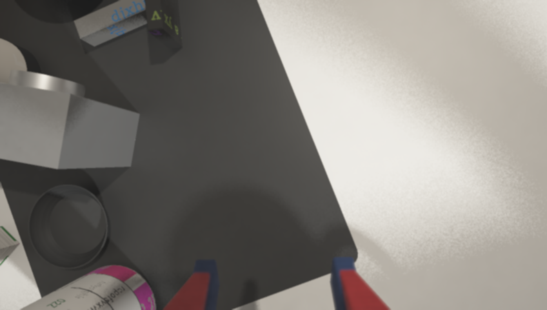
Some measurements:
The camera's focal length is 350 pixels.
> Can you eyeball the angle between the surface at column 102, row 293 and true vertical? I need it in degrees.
0 deg
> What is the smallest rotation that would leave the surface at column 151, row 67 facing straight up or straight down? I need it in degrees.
0 deg
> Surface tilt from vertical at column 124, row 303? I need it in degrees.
0 deg
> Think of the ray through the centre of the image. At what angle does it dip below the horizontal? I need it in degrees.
85 deg
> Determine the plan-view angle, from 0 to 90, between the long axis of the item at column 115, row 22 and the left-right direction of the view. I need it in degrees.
21 deg
